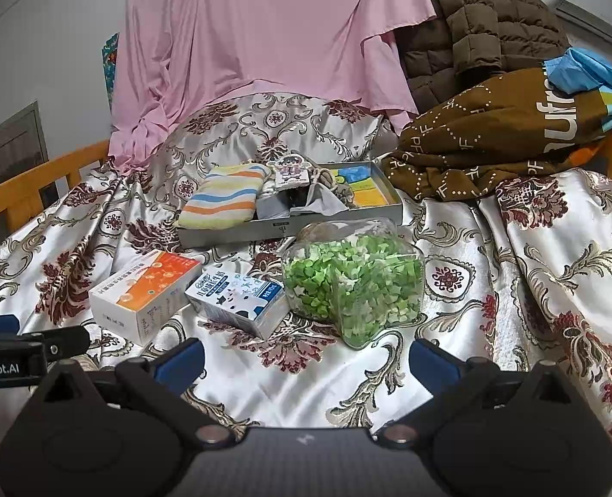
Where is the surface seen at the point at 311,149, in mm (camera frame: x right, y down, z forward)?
(12, -225, 705)

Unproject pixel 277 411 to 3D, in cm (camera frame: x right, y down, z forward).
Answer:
(-2.2, 12.2, 21.7)

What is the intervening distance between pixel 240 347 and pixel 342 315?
10.0 centimetres

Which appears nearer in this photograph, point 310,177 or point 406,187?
point 310,177

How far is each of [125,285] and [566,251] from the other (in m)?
0.479

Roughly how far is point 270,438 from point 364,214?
1.358 feet

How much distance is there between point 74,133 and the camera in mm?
1157

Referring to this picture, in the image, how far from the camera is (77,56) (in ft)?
3.248

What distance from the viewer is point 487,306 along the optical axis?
24.6 centimetres

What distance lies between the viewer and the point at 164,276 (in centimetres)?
33.1

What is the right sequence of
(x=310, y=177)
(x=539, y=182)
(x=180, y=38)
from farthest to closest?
(x=180, y=38), (x=310, y=177), (x=539, y=182)

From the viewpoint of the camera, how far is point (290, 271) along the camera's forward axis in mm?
318

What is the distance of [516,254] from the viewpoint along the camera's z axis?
0.289m

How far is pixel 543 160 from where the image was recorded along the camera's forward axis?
1.214 feet

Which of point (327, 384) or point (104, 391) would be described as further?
point (327, 384)

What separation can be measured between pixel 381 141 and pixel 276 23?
67.3 cm

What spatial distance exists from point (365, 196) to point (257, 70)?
73.0 cm

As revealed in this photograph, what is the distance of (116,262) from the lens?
406mm

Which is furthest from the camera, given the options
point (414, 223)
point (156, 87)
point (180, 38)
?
point (156, 87)

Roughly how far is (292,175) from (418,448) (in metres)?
0.473

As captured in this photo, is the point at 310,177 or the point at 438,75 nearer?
the point at 310,177

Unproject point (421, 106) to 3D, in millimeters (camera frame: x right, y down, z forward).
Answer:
(313, -391, 772)

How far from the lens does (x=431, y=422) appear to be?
5.8cm
